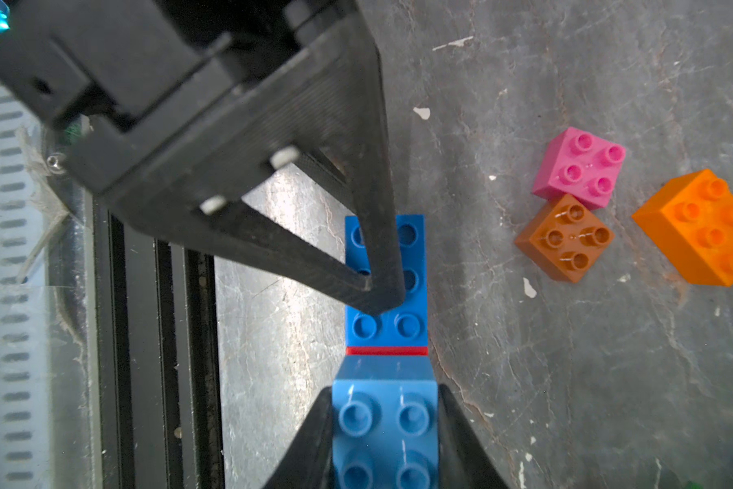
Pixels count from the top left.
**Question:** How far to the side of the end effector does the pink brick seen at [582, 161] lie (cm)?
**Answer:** Right: 10.3 cm

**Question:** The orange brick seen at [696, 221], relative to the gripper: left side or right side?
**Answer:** Right

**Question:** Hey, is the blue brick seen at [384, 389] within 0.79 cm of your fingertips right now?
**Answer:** No

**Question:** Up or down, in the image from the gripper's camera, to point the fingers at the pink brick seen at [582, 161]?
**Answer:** Up

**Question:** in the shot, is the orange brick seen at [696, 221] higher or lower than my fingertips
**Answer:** Higher

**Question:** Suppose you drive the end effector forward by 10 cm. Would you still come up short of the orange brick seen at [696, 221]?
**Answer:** No

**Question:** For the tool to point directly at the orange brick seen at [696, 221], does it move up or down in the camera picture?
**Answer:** Up

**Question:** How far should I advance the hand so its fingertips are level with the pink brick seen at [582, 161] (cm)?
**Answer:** 8.4 cm

